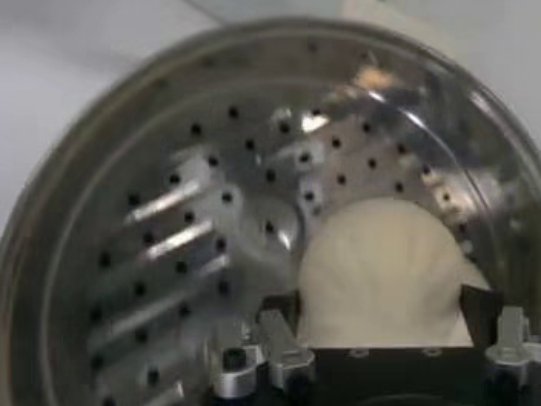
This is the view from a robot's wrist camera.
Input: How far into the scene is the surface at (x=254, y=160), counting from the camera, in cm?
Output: 32.0
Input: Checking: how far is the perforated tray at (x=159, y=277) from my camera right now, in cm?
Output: 30.1
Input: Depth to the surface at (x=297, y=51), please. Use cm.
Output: 29.4
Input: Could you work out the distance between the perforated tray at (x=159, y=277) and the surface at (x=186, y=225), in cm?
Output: 3.2
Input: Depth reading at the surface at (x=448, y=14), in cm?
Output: 51.5
